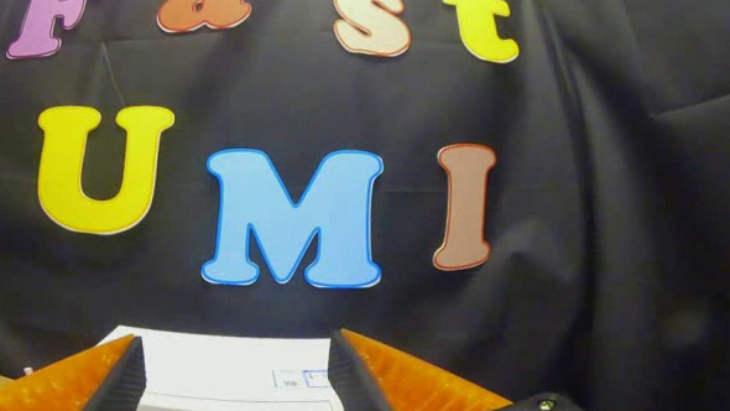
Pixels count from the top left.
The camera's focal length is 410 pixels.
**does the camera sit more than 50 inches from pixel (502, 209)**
no

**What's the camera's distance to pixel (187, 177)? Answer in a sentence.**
Pixel (187, 177) has a depth from the camera of 28.3 inches.

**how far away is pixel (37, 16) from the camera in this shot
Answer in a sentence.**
Pixel (37, 16) lies at roughly 25.7 inches from the camera.

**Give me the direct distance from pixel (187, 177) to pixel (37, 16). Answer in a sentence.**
Between pixel (187, 177) and pixel (37, 16), the distance is 25.9 inches.

